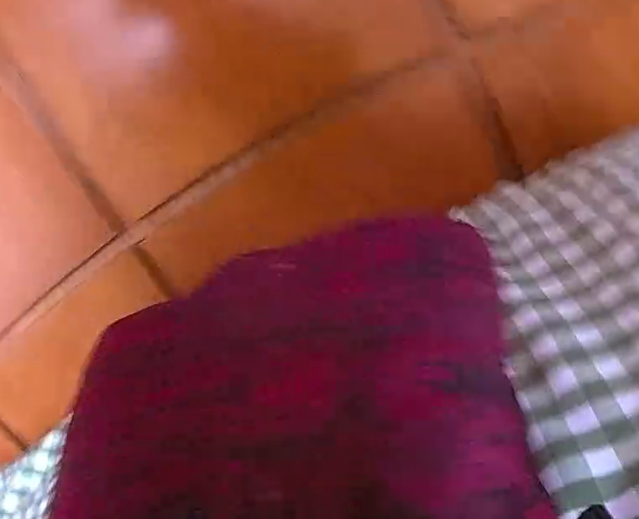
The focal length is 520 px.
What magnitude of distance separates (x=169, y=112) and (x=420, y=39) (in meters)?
0.282

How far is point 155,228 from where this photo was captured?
2.017 ft

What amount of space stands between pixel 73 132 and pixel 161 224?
15.9 centimetres

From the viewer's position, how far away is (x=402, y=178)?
2.003ft

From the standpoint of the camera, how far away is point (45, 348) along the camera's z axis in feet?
2.193

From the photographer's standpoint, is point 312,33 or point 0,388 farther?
point 0,388

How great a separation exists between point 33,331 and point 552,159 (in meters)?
0.717

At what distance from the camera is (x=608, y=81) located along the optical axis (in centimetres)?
56.4

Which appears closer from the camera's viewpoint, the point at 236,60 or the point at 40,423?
the point at 236,60

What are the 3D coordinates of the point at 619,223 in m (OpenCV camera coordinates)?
(0.243, -0.041, 0.387)

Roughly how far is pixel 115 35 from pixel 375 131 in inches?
12.40

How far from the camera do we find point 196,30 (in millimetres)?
526

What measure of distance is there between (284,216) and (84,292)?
278 millimetres

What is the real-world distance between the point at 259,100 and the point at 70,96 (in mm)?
220

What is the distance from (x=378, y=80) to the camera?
56.2 centimetres

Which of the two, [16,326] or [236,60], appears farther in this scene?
[16,326]

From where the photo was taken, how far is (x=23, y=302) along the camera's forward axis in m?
0.636

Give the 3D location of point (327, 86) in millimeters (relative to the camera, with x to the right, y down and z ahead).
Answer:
(4, -193, 562)

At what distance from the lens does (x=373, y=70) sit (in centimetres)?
55.7

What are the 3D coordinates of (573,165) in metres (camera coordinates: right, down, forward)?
(0.261, -0.111, 0.508)

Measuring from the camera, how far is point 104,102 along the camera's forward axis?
0.548m
